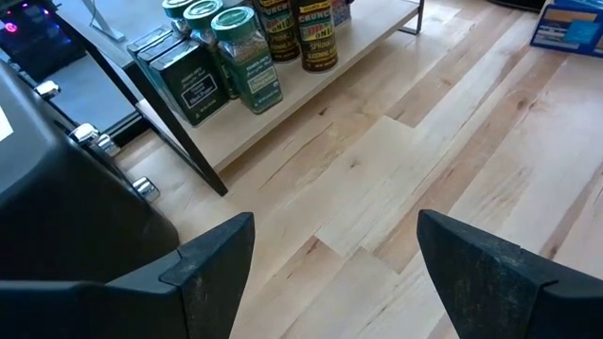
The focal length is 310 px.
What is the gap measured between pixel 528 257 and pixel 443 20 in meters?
0.544

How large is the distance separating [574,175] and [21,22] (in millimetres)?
3130

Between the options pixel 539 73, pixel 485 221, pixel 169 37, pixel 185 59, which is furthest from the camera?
pixel 539 73

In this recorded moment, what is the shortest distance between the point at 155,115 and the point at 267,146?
0.156 meters

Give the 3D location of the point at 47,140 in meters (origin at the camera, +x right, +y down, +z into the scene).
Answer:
(-0.173, -0.020, 0.208)

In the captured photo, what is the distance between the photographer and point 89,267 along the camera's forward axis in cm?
24.3

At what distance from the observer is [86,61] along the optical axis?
242.6 cm

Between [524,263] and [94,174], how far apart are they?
261mm

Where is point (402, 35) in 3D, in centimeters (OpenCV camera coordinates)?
(16.6, -21.9, 49.9)

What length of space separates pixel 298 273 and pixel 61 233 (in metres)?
0.190

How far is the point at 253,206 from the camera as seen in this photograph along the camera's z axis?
0.345m

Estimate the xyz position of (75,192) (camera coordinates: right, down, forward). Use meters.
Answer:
(-0.158, 0.016, 0.212)

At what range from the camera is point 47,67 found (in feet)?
7.854

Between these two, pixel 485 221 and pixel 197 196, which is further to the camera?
pixel 197 196

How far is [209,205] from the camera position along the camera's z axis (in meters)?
0.357

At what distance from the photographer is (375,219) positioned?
309mm

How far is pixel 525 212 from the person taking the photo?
284mm

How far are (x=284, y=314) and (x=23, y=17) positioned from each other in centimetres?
300.1

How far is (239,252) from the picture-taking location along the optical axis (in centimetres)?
9.0

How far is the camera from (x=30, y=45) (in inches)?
89.40

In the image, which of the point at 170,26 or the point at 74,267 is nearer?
the point at 74,267

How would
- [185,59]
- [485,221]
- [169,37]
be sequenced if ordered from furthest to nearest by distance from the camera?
[169,37], [185,59], [485,221]

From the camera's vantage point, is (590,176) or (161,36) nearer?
(590,176)
